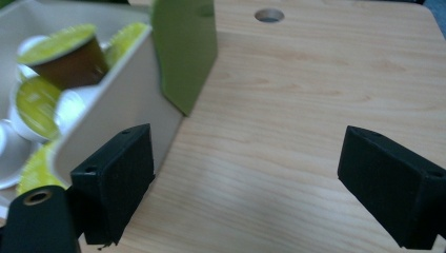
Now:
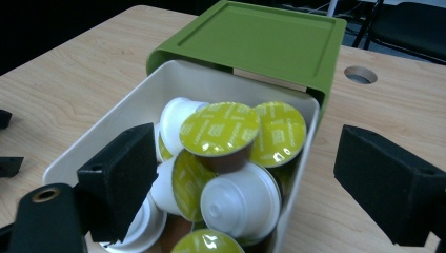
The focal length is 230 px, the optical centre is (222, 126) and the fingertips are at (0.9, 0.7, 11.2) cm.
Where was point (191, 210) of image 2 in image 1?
[50, 130]
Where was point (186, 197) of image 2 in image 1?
[43, 119]
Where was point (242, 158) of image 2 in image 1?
[87, 72]
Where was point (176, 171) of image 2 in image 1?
[23, 93]
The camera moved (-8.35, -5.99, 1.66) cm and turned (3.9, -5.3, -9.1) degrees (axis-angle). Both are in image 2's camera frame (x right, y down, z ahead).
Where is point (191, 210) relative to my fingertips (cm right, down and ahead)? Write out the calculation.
Match in image 1: (50, 130)
Lens distortion: small
Corrected for the turn = (50, 130) rotated by (-3.9, 5.3, 9.1) degrees = (81, 121)
Disparity in x = 81 − 191 = -110 px
Pixels from centre = 81 − 222 = -141 px
Depth = (focal length × move right − pixels from centre × move ahead) / disparity = (230 × (-8.35) − (-141) × 1.66) / (-110) = (-1920.5 − (-234.06)) / (-110) = -1686.44 / (-110) = 15.3 cm
Right of the camera = (x − centre x) × depth / focal length = (191 − 222) × 15.3 / 230 = -2.1 cm
Down from the camera = (y − centre y) × depth / focal length = (210 − 126) × 15.3 / 230 = 5.6 cm
Offset = (right, down, depth) − fingertips = (-2.1, 5.6, 15.3) − (0.9, 0.7, 11.2) = (-3.0, 4.9, 4.1) cm
Would closing now pinch that exact spot? no
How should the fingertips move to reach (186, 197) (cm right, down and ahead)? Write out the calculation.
Match in image 1: (43, 119)
Lens distortion: small
Corrected for the turn = (43, 119) rotated by (-3.9, 5.3, 9.1) degrees = (77, 110)
Disparity in x = 77 − 186 = -109 px
Pixels from centre = 77 − 222 = -145 px
Depth = (focal length × move right − pixels from centre × move ahead) / disparity = (230 × (-8.35) − (-145) × 1.66) / (-109) = (-1920.5 − (-240.7)) / (-109) = -1679.8 / (-109) = 15.4 cm
Right of the camera = (x − centre x) × depth / focal length = (186 − 222) × 15.4 / 230 = -2.4 cm
Down from the camera = (y − centre y) × depth / focal length = (197 − 126) × 15.4 / 230 = 4.8 cm
Offset = (right, down, depth) − fingertips = (-2.4, 4.8, 15.4) − (0.9, 0.7, 11.2) = (-3.3, 4.1, 4.2) cm
Would closing now pinch that exact spot? no
